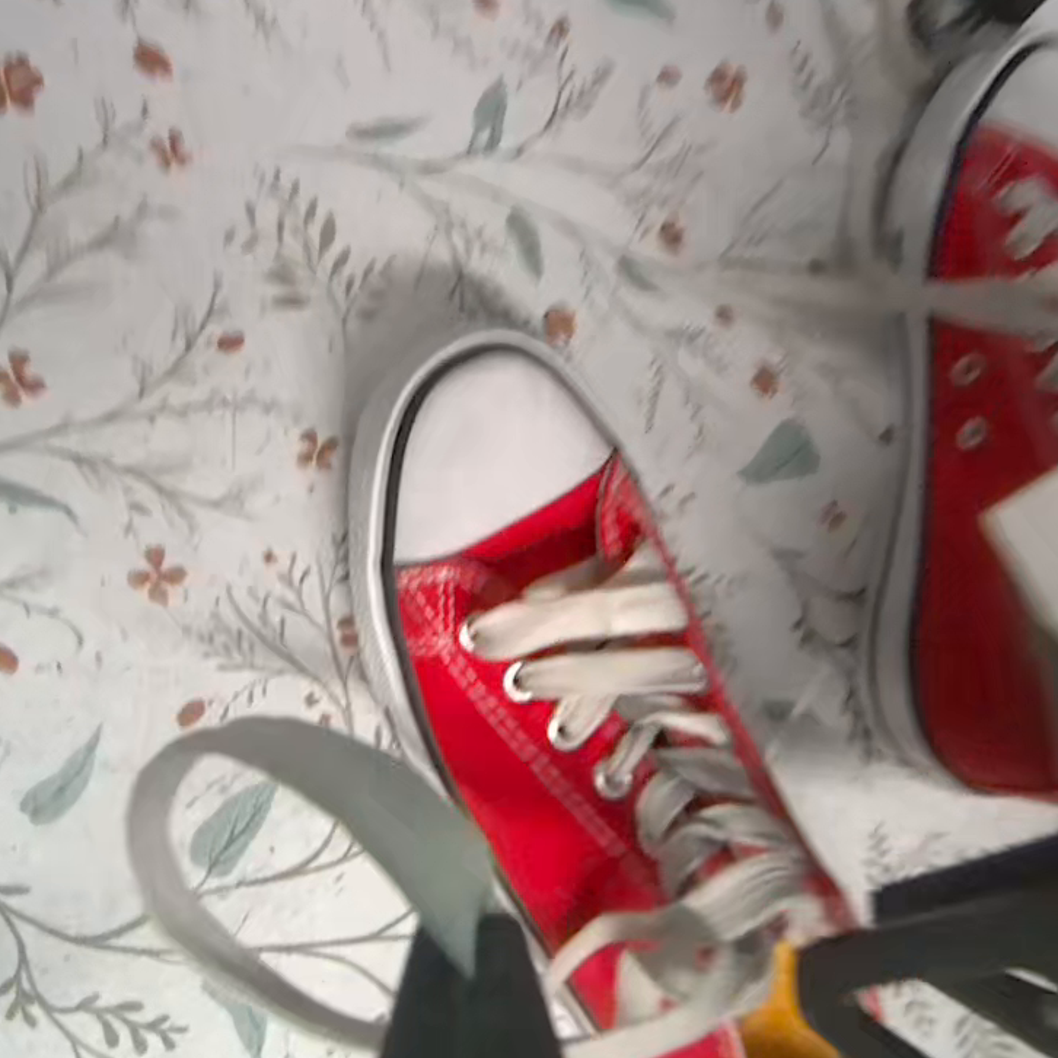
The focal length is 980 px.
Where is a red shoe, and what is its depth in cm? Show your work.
Location: (991, 706)
Edge pixels: (996, 792), (1023, 39)
Apparent size = sqrt((1023 - 996)**2 + (792 - 39)**2) = 753 px
True size ~ 23.3 cm
Depth = focal length * true size / apparent size = 980 * 23.3 / 753 = 30.3 cm
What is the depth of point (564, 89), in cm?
33.1
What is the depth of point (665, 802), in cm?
23.8
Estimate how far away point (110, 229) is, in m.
0.28
